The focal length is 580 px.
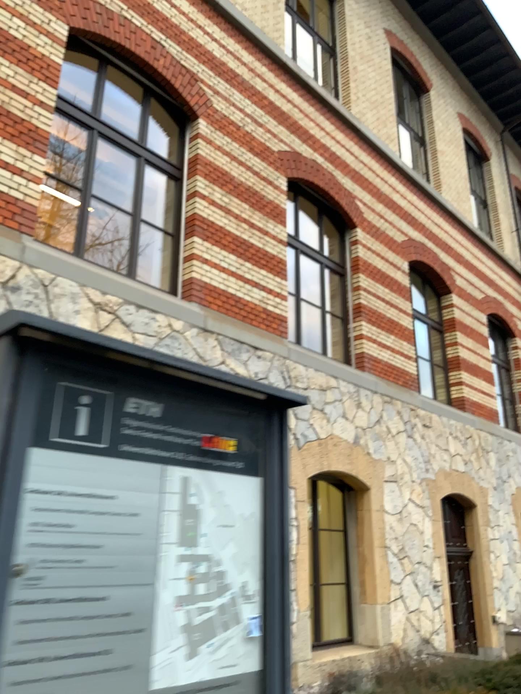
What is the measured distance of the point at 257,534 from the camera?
6.38ft

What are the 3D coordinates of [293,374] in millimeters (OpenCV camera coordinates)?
(129, 133, 2236)

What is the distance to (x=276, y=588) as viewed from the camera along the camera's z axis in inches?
74.8

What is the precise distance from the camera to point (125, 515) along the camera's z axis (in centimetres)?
159

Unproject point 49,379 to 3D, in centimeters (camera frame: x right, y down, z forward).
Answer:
(-54, 10, 150)

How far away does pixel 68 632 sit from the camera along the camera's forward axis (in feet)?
4.57

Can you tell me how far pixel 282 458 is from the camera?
2066 mm

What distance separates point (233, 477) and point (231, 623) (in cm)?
44

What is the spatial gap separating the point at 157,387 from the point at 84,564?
540mm

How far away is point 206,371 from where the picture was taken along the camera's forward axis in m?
1.83

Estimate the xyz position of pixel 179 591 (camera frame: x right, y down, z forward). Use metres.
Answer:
(-0.23, 0.72, 1.66)

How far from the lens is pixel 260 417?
208 centimetres

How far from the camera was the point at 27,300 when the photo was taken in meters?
4.56

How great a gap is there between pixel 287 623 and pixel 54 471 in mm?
944

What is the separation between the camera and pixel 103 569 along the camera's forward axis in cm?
150
